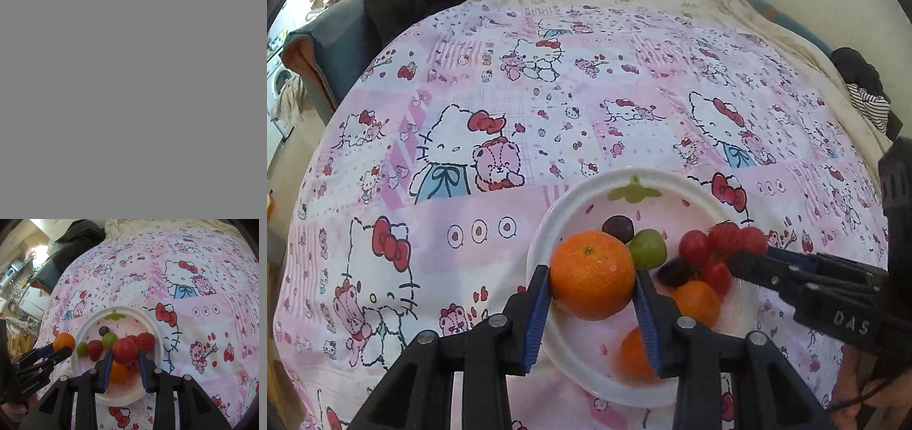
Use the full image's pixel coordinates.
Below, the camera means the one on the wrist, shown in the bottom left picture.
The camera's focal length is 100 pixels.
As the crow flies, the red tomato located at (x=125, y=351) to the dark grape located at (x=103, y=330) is 11.4 cm.
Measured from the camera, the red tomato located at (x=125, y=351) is 10.6 cm away.
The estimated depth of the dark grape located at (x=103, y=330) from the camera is 20.9 cm.
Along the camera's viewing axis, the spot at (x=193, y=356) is 12.7 cm out.
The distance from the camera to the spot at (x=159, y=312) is 17.2 cm.
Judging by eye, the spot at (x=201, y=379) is 10.5 cm from the camera.
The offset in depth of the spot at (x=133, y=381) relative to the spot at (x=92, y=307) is -9.7 cm.
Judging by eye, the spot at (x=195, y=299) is 14.8 cm from the camera.
